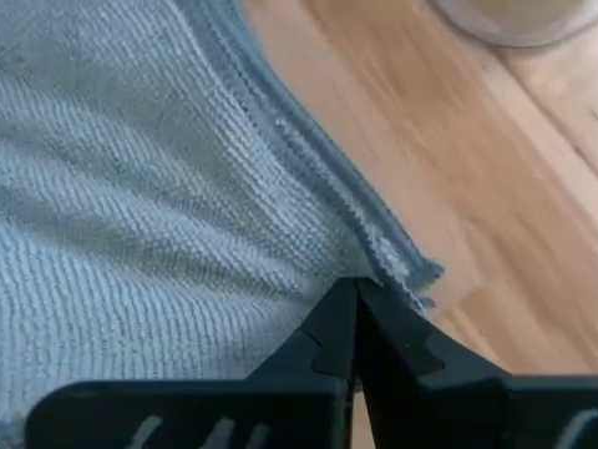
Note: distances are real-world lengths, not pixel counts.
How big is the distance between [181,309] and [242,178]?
4.1 cm

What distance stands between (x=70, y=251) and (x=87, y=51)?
0.209 ft

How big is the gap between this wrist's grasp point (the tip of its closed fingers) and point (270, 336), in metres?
0.025

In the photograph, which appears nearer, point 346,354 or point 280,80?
point 346,354

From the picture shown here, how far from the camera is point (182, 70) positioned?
0.127 meters

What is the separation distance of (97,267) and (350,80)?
0.320ft

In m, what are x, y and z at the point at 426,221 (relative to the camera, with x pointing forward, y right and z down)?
(0.120, 0.038, -0.001)

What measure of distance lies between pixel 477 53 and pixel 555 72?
2.6 cm

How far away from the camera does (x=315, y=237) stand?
0.116 m

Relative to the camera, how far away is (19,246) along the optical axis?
0.400 ft

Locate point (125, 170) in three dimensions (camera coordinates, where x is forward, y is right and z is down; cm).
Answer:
(12.5, -5.3, -1.7)

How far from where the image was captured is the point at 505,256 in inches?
4.57

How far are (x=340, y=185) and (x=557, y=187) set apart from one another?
6.7cm

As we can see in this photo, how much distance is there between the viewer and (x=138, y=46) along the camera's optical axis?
0.130 m

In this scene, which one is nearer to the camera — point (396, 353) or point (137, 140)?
point (396, 353)

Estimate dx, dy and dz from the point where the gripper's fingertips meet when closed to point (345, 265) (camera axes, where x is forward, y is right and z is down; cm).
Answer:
(0.6, -0.2, -0.8)

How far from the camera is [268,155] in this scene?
0.122 m

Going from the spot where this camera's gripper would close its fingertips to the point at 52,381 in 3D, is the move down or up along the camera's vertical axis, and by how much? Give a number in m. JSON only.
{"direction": "down", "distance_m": 0.024}

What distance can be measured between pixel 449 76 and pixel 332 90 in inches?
1.54

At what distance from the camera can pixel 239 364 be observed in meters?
0.109

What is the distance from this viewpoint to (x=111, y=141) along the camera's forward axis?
0.417 feet

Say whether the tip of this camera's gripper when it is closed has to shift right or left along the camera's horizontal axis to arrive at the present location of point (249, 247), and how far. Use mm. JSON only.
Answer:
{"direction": "left", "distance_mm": 29}

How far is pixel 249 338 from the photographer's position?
111 mm

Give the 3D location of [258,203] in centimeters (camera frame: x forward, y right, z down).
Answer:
(11.7, -1.2, -0.6)
